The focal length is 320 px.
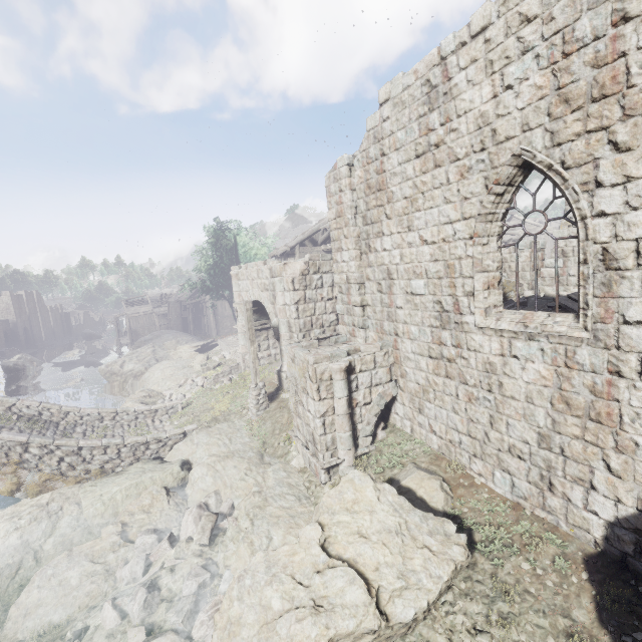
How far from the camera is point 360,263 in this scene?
33.5 ft

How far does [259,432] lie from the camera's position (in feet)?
41.9

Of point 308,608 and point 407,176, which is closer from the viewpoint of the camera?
point 308,608

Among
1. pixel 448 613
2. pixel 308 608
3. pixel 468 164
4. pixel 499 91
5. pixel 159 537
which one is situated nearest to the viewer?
pixel 308 608

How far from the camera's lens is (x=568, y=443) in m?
5.77

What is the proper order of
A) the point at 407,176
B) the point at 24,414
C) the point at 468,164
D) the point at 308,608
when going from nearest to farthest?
the point at 308,608 → the point at 468,164 → the point at 407,176 → the point at 24,414

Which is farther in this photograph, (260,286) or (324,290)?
(260,286)

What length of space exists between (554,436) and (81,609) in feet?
36.5

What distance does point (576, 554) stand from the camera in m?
5.61

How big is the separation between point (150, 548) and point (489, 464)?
876cm

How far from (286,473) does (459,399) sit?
5711 mm

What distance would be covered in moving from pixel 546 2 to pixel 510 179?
256 centimetres

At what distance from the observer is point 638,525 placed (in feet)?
16.5

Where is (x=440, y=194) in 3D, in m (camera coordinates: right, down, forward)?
(2.76, -2.92, 7.38)

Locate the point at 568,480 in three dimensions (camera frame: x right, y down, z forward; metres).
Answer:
(4.50, 2.91, 5.84)

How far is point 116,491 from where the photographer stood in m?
10.3

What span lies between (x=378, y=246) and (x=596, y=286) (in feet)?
17.6

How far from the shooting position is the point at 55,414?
14031 millimetres

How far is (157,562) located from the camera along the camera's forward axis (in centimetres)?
798

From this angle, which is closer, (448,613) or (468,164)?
(448,613)

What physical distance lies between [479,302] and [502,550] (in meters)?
4.81

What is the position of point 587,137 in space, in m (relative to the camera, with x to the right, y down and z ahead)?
(4.07, -2.80, 4.90)

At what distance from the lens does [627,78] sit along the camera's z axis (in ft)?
14.5
